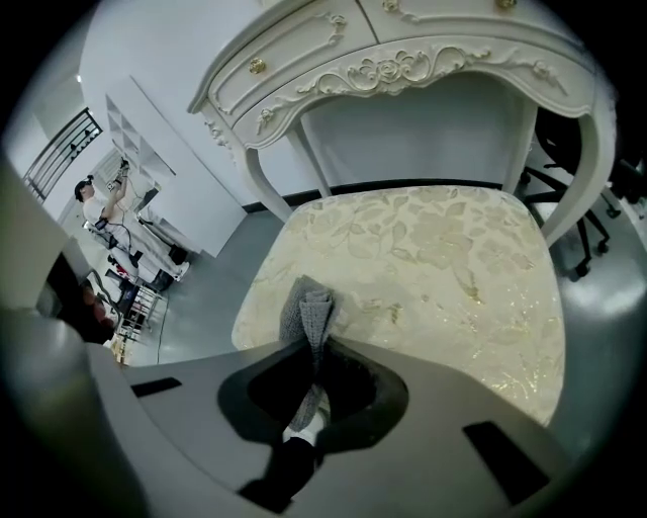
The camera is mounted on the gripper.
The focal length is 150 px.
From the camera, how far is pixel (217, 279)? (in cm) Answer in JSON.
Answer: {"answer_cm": 114.4}
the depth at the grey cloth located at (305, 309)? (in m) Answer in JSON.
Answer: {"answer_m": 0.107}
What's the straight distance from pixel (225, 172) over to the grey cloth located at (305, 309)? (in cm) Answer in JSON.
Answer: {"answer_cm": 152.7}
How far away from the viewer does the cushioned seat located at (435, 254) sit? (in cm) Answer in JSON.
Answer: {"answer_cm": 11.0}
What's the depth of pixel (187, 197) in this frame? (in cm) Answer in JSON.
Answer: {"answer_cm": 101.6}
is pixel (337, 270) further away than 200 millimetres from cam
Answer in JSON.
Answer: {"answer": false}
